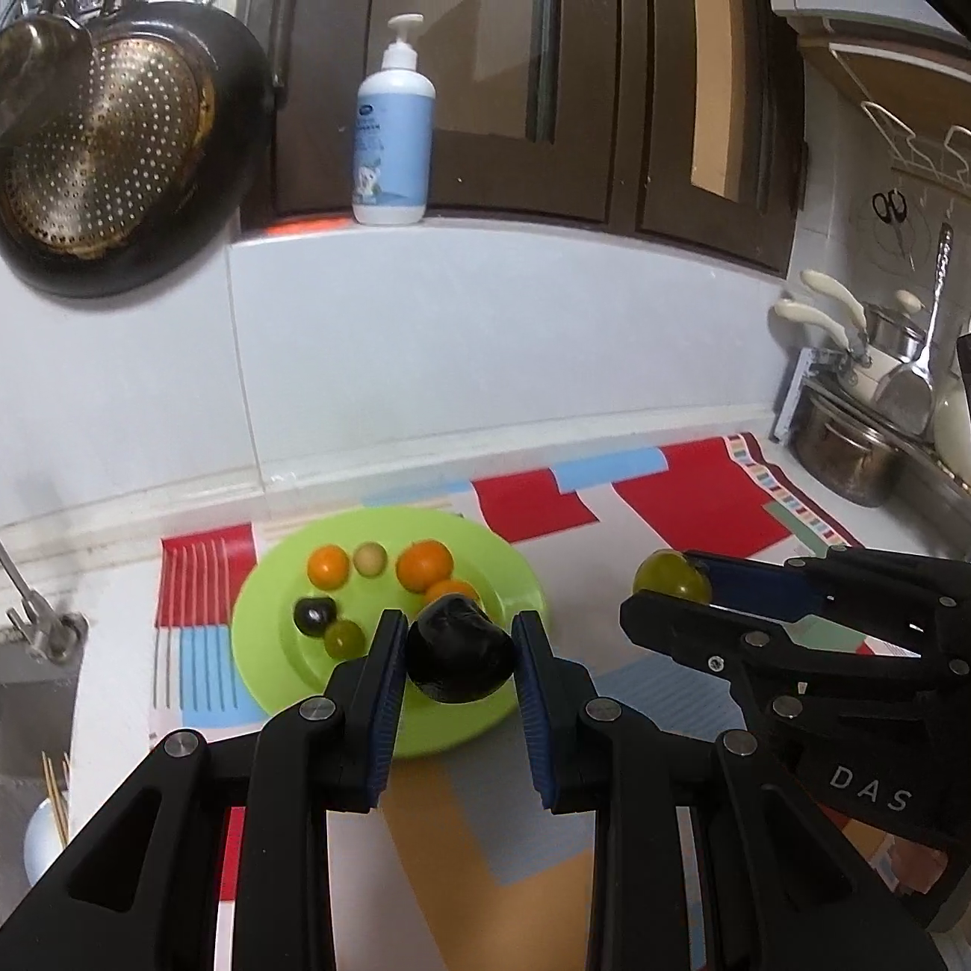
Switching sharp focus from the orange at (425,561) to the dark round fruit at (458,655), should the focus distance move nearer or farther?
nearer
First claim: the dark round fruit at (458,655) is nearer the camera than the orange at (425,561). Second claim: the orange at (425,561) is nearer the camera than the dark round fruit at (458,655). Which is true, the first claim or the second claim?
the first claim
Which half of the picture would contain the part of the lime-green plate at (284,665), left or right, after a flip that keeps the top and bottom edges where they are?
right
